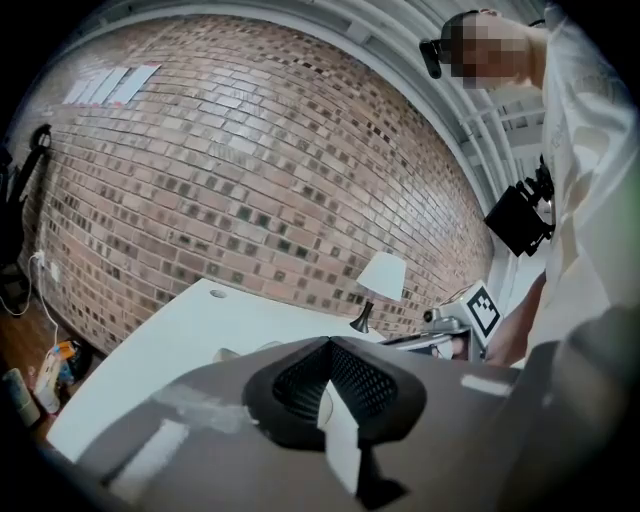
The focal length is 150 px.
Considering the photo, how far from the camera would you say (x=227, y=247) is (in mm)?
505

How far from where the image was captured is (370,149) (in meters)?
0.66

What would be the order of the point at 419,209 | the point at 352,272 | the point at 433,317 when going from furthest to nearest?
the point at 419,209, the point at 352,272, the point at 433,317

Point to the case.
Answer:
[231,353]

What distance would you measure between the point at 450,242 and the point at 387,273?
36.86 inches

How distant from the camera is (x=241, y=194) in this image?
0.50 m

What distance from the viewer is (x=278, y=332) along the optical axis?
39.6 centimetres

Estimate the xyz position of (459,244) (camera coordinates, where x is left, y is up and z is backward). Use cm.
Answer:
(-126.2, 12.0, -111.0)

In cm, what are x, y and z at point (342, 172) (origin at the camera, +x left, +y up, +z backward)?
(-9.0, 38.6, -62.7)

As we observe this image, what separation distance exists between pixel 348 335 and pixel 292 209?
545 mm

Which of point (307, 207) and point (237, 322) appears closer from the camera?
point (237, 322)

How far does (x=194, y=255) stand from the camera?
461mm

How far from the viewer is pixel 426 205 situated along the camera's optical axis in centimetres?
86.2

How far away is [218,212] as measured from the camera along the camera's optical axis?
477mm

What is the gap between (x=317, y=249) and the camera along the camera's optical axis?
63.5cm

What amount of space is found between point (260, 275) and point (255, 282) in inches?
1.37

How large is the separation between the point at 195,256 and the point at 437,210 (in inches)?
55.99

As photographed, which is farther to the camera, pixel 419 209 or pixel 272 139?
pixel 419 209
